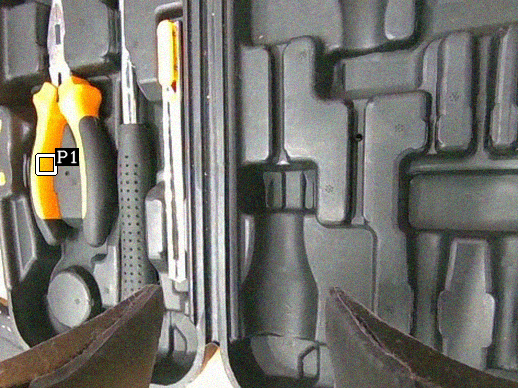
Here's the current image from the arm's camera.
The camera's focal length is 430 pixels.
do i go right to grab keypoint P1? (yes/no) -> No.
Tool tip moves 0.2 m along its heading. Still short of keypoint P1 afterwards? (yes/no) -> No.
